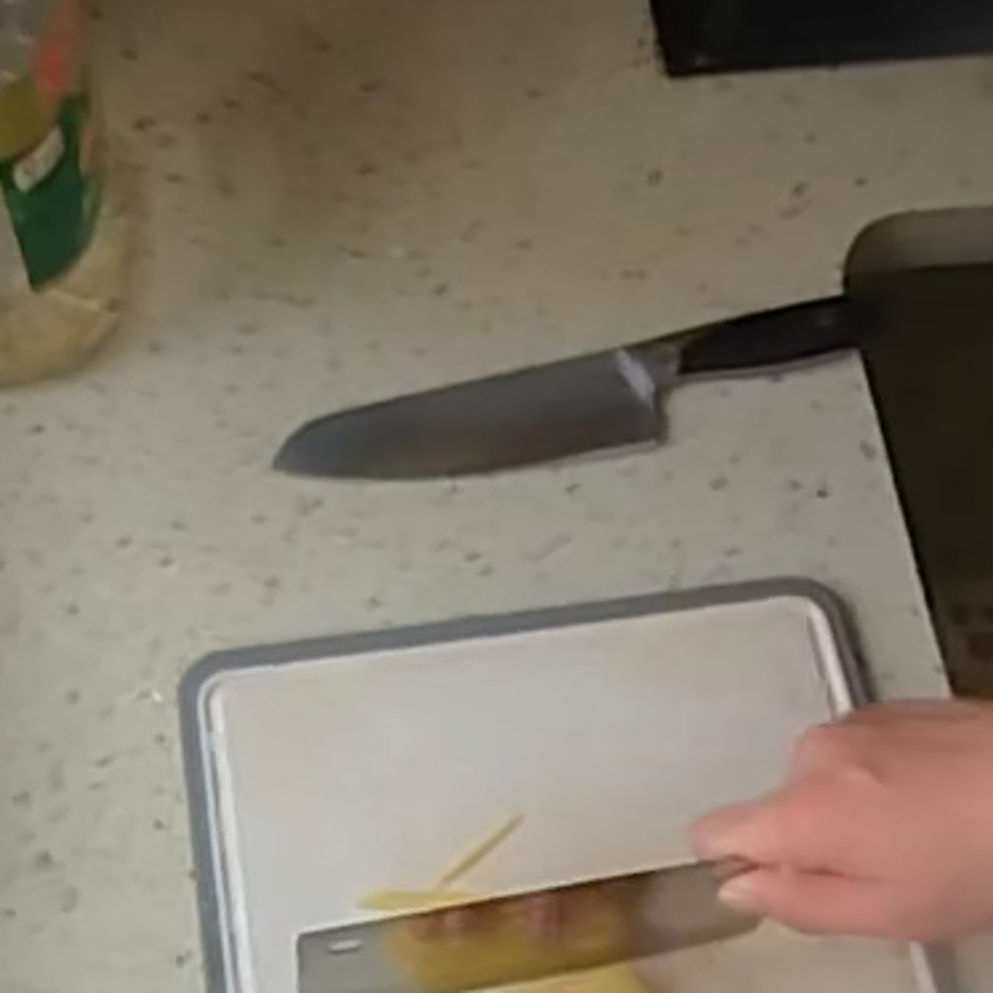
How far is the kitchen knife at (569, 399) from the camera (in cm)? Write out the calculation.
Opposite edges: (279, 473), (864, 339)
Actual size across the line of sight ~ 27.9 cm
Size in the image = sqrt((864 - 279)**2 + (473 - 339)**2) = 600 px
Focal length ~ 1500 px
Distance from the camera = focal length * actual size / size in the image = 1500 * 27.9 / 600 = 69.8 cm
